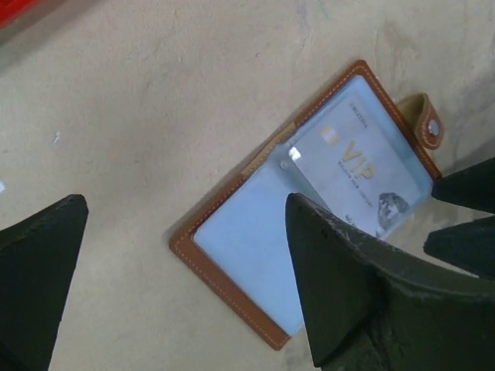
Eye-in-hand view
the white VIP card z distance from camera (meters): 0.228
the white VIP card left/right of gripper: right
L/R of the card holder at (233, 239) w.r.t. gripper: right
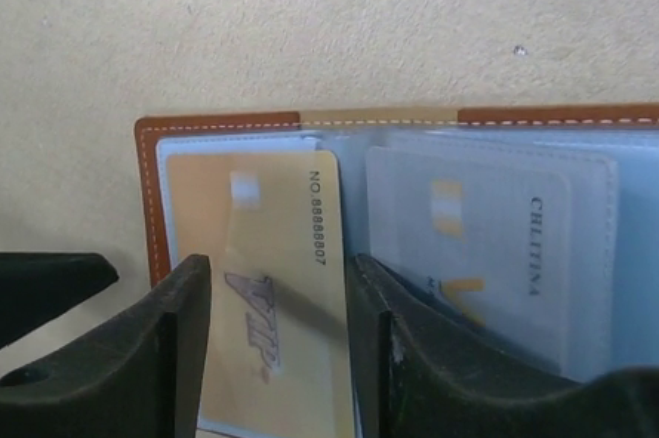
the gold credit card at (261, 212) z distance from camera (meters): 0.155
